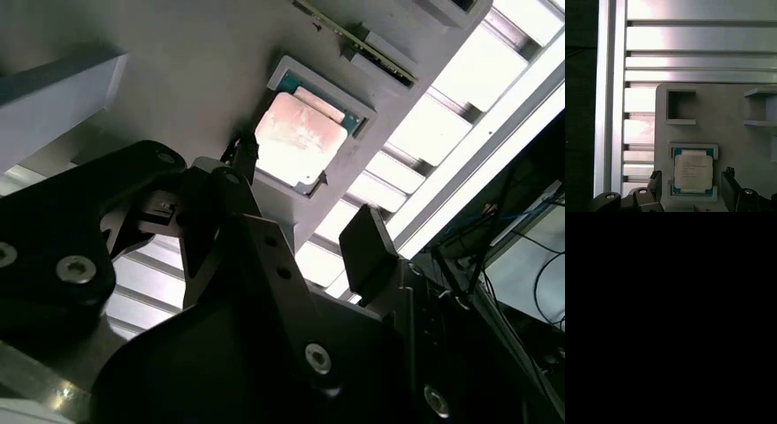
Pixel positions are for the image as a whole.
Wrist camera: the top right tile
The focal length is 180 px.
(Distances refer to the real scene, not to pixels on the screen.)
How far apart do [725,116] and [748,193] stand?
0.112 meters

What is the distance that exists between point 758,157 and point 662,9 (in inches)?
8.70

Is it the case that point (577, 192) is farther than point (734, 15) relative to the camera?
Yes

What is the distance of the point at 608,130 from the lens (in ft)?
0.746

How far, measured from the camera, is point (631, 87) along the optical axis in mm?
231

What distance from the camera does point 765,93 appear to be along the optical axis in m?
0.174

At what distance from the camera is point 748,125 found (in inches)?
8.11

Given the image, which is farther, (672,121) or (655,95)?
(655,95)

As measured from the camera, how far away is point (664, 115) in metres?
0.175

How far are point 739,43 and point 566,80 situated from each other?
3.840 feet

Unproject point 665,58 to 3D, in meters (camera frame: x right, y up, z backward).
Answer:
(-0.007, 0.061, -0.226)

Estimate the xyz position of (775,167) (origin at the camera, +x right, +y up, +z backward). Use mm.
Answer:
(126, -74, -202)

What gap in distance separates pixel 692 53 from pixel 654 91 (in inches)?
2.71

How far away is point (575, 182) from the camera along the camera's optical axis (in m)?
1.089

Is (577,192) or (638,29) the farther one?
(577,192)

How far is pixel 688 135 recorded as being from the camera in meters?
0.212

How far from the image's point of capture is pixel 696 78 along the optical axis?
8.67 inches
